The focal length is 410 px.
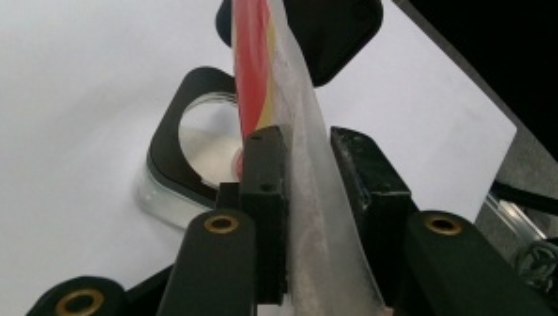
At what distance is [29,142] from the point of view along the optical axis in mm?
254

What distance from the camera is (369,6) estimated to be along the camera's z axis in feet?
0.63

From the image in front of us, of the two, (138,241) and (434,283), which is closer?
(434,283)

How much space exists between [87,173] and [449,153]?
0.33m

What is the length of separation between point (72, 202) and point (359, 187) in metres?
0.23

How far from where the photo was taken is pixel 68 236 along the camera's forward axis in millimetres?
246

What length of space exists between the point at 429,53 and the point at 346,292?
421 mm

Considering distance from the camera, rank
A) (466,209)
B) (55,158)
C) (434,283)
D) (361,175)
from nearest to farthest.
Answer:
(434,283), (361,175), (55,158), (466,209)

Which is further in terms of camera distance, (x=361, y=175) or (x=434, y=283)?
(x=361, y=175)

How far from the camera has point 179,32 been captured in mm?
326

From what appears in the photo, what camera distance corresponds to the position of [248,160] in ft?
0.31

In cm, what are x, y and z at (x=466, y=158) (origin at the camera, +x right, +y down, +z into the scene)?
(18.7, 0.1, 41.2)

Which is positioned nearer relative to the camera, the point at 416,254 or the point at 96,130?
the point at 416,254

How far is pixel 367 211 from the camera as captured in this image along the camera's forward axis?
3.14 inches

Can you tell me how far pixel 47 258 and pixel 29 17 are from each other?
0.17m

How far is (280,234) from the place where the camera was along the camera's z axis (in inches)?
3.24

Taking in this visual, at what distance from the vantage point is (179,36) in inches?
12.80

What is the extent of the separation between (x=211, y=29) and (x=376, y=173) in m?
0.29

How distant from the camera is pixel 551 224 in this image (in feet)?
4.69

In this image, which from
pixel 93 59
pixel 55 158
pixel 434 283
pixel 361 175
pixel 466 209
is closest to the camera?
pixel 434 283

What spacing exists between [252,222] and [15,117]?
24.6cm

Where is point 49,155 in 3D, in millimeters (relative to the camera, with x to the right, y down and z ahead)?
(-147, -2, 256)

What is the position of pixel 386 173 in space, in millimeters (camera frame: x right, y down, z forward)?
(23, 3, 87)
